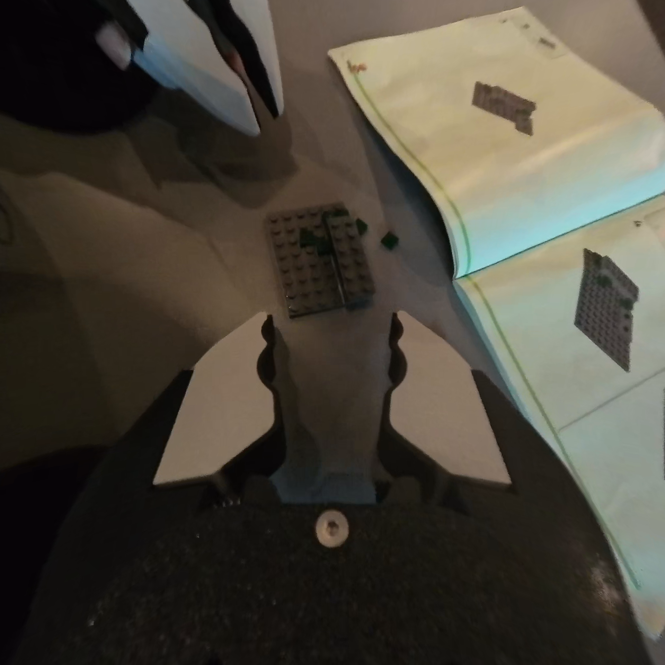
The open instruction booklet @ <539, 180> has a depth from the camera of 167 mm.
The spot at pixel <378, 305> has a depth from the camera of 163 mm.
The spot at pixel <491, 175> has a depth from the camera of 165 mm.
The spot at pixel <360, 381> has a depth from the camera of 153 mm.
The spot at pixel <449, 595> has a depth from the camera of 42 mm.
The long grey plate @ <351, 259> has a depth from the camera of 156 mm.
